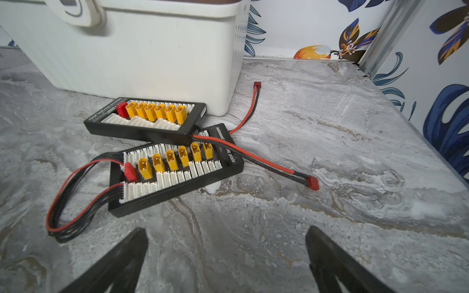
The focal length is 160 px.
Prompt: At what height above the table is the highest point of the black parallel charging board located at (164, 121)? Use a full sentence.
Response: The top of the black parallel charging board located at (164, 121) is 40 mm above the table.

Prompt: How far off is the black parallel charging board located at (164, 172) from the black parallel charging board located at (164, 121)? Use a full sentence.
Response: Taking depth into account, the black parallel charging board located at (164, 121) and the black parallel charging board located at (164, 172) are 60 mm apart.

